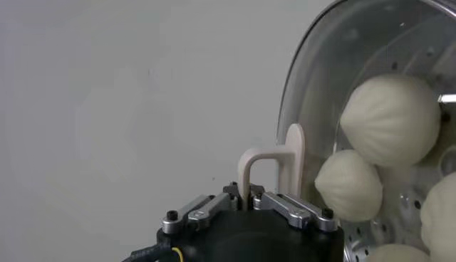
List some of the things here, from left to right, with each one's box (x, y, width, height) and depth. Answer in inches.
1. white steamed bun: [315, 150, 68, 71]; 9.1 in
2. white steamed bun: [341, 75, 99, 92]; 6.8 in

